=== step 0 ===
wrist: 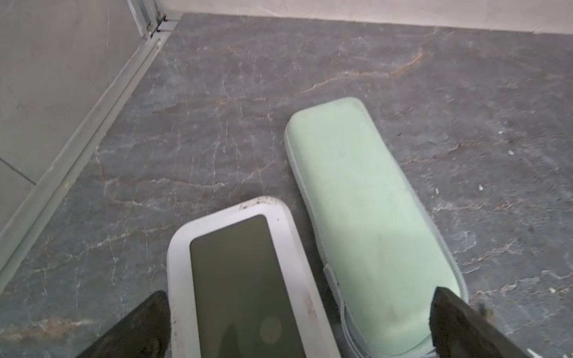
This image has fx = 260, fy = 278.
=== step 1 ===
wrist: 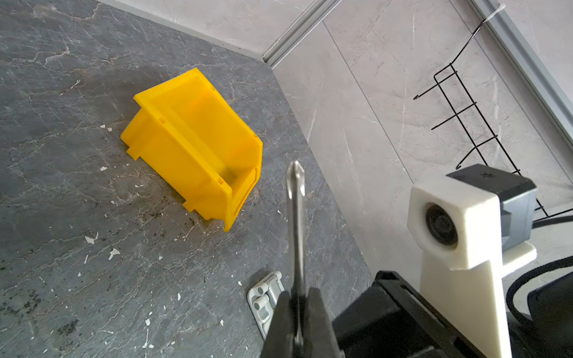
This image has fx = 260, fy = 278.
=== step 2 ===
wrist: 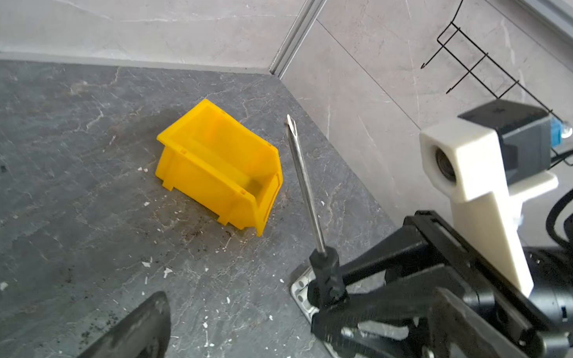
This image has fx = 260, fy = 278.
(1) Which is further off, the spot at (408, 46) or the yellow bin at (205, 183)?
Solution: The spot at (408, 46) is further.
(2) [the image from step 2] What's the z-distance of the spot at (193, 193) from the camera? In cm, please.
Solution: 38.6 centimetres, roughly.
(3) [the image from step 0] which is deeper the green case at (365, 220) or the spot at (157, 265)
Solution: Farther: the spot at (157, 265)
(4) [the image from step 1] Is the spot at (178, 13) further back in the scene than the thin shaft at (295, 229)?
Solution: yes
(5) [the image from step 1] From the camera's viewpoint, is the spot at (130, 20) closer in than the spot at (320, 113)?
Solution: yes
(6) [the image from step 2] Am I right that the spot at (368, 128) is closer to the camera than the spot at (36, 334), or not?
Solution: no
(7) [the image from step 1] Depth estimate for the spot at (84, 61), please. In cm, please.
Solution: About 34.1 centimetres.
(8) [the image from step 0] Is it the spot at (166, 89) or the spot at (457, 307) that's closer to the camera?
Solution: It's the spot at (457, 307).
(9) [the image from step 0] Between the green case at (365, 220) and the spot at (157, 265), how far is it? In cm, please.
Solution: It comes to 14.9 centimetres.
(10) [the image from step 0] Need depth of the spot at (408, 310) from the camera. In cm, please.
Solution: Estimated at 14.2 centimetres.
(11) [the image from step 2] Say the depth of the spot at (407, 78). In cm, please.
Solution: The spot at (407, 78) sits about 60.0 centimetres away.
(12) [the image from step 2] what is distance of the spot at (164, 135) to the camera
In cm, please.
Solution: It's about 33.6 centimetres away.
